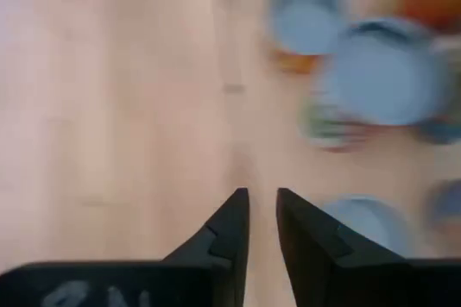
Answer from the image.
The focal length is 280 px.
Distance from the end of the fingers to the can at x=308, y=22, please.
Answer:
roughly 17.3 centimeters
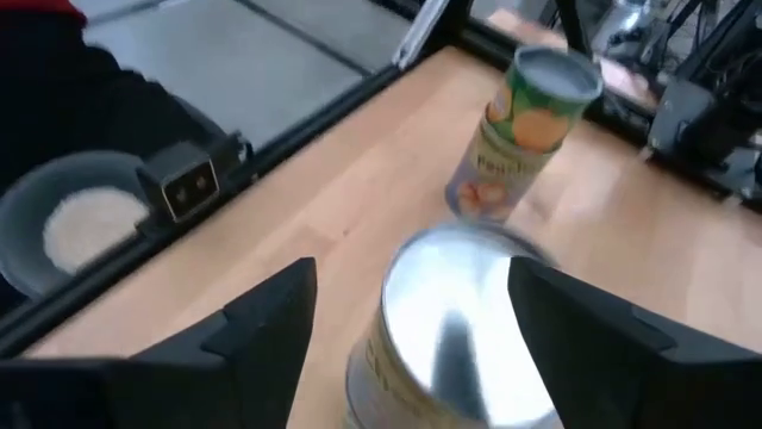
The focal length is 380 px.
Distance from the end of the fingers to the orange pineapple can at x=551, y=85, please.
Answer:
roughly 21.0 centimeters
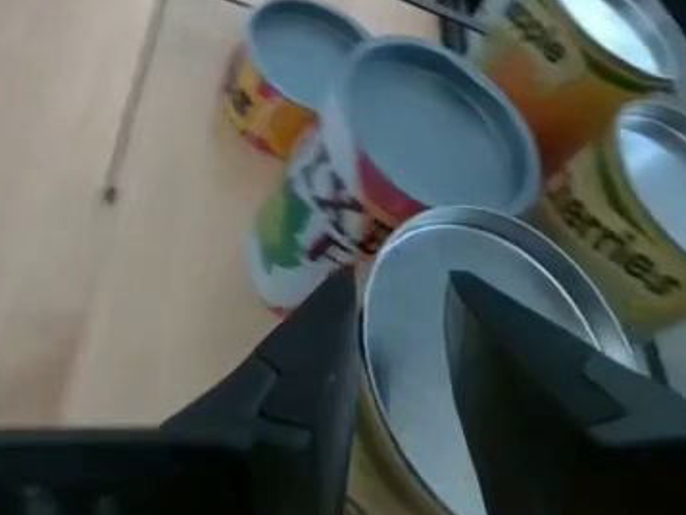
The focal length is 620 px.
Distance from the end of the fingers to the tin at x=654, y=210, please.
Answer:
roughly 10.3 centimeters
